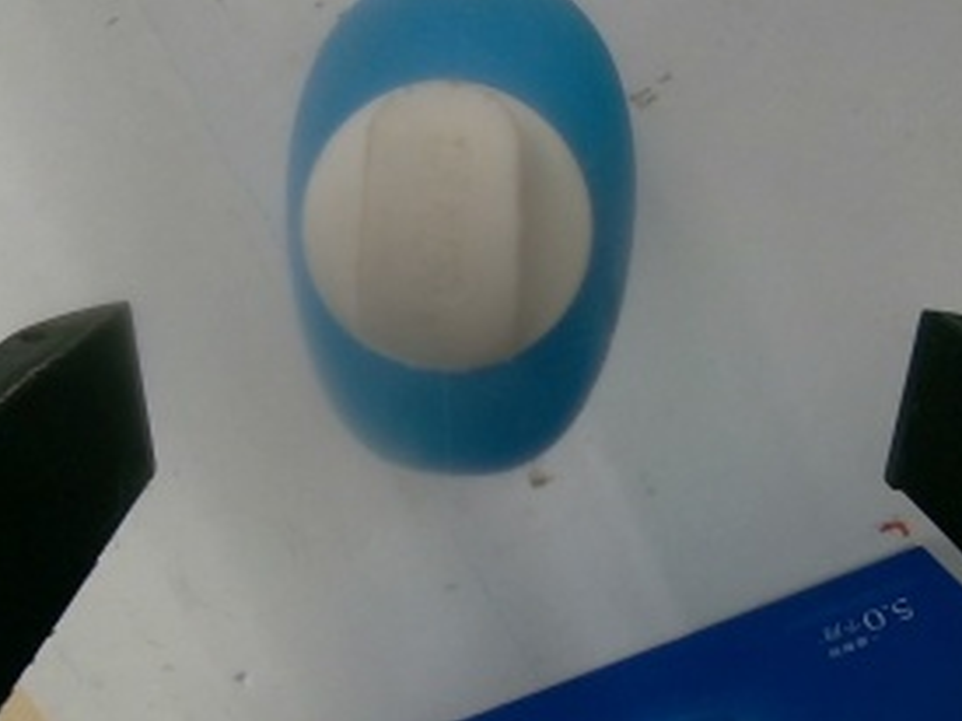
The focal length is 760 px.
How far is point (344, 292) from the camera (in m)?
0.087
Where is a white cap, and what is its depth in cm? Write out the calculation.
Position in the image: (449, 204)
Edge pixels: (446, 82), (446, 369)
Apparent span = 369 − 82 = 287 px
Actual span ≈ 3.3 cm
Depth = focal length × actual span / apparent span = 760 × 3.3 / 287 = 8.7 cm
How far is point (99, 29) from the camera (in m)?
0.267
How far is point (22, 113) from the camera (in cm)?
27.6
